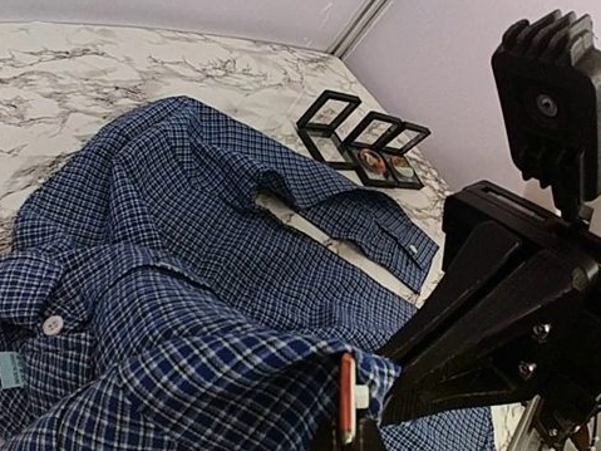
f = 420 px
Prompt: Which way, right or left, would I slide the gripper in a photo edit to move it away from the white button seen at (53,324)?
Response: right

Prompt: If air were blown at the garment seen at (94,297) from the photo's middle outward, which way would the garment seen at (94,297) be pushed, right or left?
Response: left

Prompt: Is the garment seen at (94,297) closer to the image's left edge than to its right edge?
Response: yes

